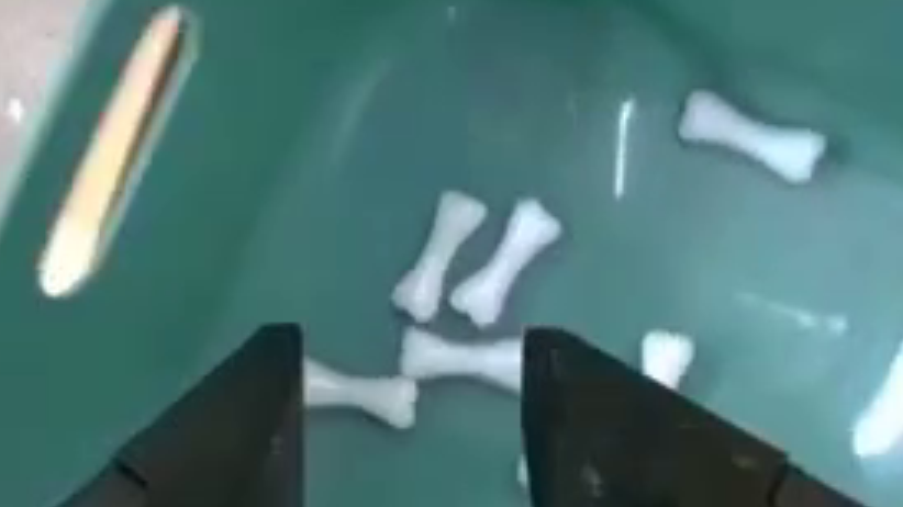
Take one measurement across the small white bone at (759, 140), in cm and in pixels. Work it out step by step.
Actual span: about 2.4 cm
Endpoints: (685, 113), (817, 162)
Span in the image = sqrt((817 - 685)^2 + (162 - 113)^2) = 141 px
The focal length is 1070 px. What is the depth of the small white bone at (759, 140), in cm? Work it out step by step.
Distance = focal length * actual span / span in the image = 1070 * 2.4 / 141 = 18.2 cm
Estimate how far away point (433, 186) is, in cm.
20.6
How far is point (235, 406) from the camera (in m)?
0.084
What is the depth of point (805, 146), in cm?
19.0
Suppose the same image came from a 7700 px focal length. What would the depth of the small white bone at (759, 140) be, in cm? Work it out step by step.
Distance = focal length * actual span / span in the image = 7700 * 2.4 / 141 = 131.1 cm
